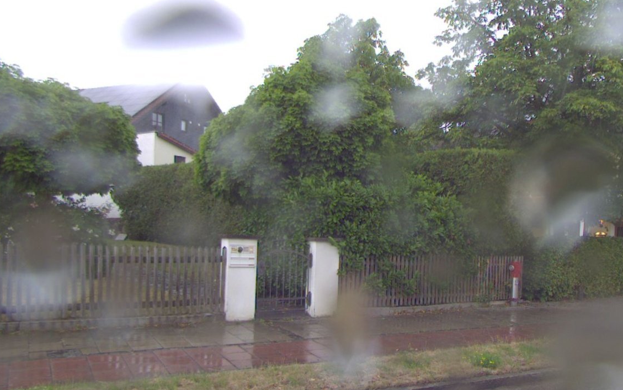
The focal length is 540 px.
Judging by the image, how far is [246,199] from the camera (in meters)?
11.1

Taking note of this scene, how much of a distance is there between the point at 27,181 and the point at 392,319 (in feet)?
24.4

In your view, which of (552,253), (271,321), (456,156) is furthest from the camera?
(552,253)

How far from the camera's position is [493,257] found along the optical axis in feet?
39.5

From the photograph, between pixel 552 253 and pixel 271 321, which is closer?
pixel 271 321

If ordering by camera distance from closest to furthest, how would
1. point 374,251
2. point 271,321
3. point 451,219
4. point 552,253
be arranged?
point 271,321 → point 374,251 → point 451,219 → point 552,253

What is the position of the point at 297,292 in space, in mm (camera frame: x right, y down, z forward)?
(-251, 1722, 9942)

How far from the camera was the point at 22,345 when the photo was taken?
722 centimetres

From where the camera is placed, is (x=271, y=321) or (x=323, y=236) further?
(x=323, y=236)

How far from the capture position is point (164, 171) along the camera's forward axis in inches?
859

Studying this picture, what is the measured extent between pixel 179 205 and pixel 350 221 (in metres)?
12.7

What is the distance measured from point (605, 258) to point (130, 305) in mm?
12220

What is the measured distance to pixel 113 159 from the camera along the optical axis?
1190cm

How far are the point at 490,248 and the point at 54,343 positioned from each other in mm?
8786

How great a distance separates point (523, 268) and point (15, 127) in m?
11.3

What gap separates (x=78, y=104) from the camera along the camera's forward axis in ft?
37.1

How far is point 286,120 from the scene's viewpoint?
9386 mm

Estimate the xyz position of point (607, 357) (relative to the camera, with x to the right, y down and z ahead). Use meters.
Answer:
(4.09, 2.13, 7.03)

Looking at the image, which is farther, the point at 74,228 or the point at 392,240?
the point at 74,228

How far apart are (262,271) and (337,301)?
176cm

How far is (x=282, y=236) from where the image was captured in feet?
32.1

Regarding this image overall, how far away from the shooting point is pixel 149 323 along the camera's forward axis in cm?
795

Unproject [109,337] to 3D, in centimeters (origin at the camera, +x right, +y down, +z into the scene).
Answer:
(-280, 191, 770)
